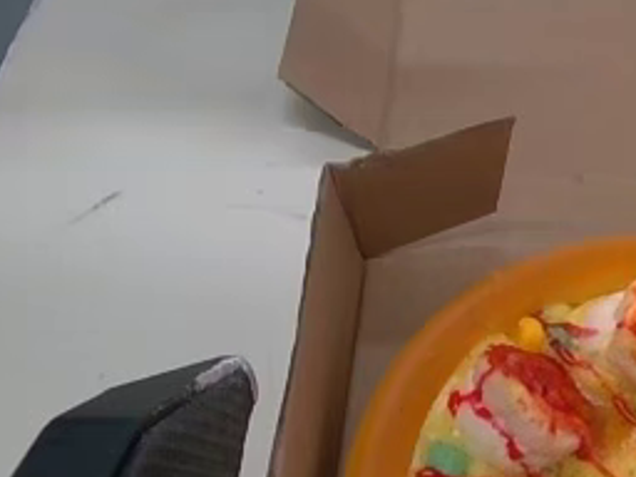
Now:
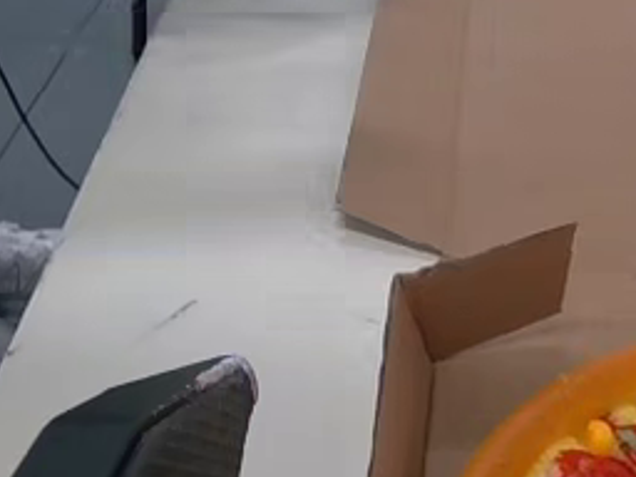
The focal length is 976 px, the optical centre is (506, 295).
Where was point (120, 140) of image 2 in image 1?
[41, 25]
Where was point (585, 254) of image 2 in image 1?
[521, 154]
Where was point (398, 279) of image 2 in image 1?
[329, 169]
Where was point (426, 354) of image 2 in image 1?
[356, 249]
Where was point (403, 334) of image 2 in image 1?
[332, 227]
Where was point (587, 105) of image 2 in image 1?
[530, 7]
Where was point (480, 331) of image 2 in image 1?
[413, 228]
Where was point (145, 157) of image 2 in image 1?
[67, 44]
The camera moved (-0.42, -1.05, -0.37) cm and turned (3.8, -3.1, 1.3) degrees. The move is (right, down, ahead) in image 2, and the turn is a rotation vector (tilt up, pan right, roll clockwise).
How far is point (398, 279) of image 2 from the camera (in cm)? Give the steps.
In image 1: (329, 169)
Lens distortion: small
Without the rotation = (329, 169) rotated by (-3.8, 3.1, -1.3) degrees = (382, 239)
Parallax in y = 239 − 279 = -40 px
Pixels from centre = 239 − 295 = -56 px
Depth = (focal length × move down − pixels from centre × move ahead) ÷ parallax = (976 × (-1.05) − (-56) × (-0.37)) ÷ (-40) = (-1024.8 − 20.72) ÷ (-40) = -1045.52 ÷ (-40) = 26.1 cm
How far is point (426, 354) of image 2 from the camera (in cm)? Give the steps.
In image 1: (356, 249)
Lens distortion: small
Without the rotation = (356, 249) rotated by (-3.8, 3.1, -1.3) degrees = (410, 317)
Parallax in y = 317 − 354 = -37 px
Pixels from centre = 317 − 295 = 22 px
Depth = (focal length × move down − pixels from centre × move ahead) ÷ parallax = (976 × (-1.05) − 22 × (-0.37)) ÷ (-37) = (-1024.8 − (-8.14)) ÷ (-37) = -1016.66 ÷ (-37) = 27.5 cm
